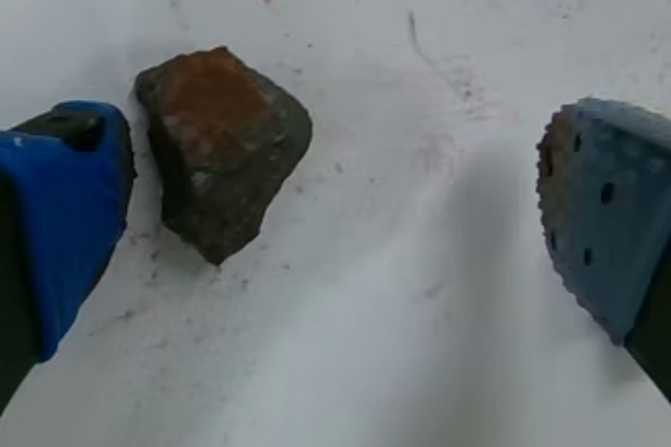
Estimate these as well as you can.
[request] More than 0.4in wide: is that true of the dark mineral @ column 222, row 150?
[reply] Yes.
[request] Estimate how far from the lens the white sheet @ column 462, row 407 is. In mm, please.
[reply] 136mm.
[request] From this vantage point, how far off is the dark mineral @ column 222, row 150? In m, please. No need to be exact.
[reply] 0.11m.
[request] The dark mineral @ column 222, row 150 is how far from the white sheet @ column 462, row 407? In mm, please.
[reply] 66mm.
